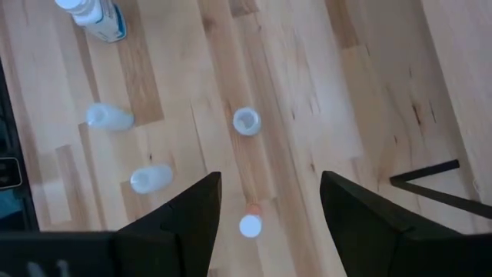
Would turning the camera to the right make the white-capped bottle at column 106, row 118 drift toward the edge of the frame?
yes
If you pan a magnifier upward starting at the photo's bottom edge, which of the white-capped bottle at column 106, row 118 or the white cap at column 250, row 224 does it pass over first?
the white cap
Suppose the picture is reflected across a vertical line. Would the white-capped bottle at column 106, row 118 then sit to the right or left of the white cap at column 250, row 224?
right
